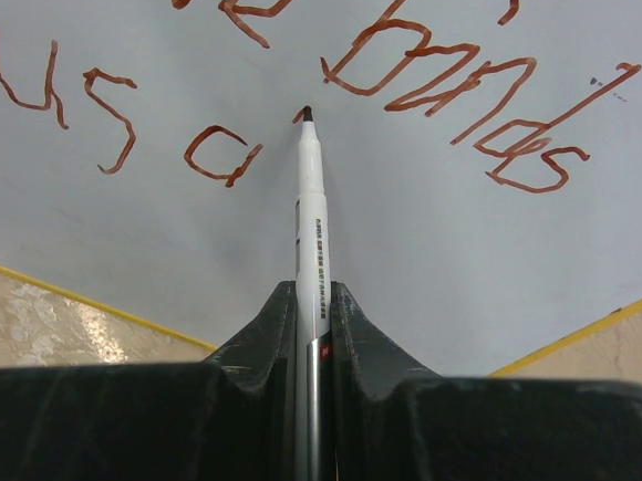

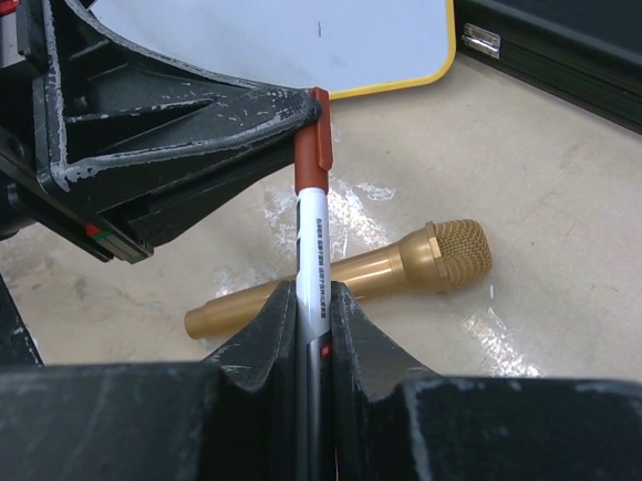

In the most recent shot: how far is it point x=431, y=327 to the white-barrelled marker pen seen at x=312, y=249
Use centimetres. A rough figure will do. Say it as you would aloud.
twenty-one centimetres
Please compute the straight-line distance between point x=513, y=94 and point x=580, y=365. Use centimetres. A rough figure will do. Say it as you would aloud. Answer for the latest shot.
twenty-one centimetres
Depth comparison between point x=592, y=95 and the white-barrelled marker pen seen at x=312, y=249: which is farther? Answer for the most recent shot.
point x=592, y=95
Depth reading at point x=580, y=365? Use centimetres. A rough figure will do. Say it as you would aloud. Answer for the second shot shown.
twenty-seven centimetres
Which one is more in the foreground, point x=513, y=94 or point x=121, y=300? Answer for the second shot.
point x=513, y=94
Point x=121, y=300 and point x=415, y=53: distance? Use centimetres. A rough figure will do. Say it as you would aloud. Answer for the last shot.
thirty-four centimetres
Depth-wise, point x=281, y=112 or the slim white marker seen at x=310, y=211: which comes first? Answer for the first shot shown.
the slim white marker seen at x=310, y=211
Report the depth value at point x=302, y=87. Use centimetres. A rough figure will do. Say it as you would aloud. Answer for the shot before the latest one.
fifteen centimetres
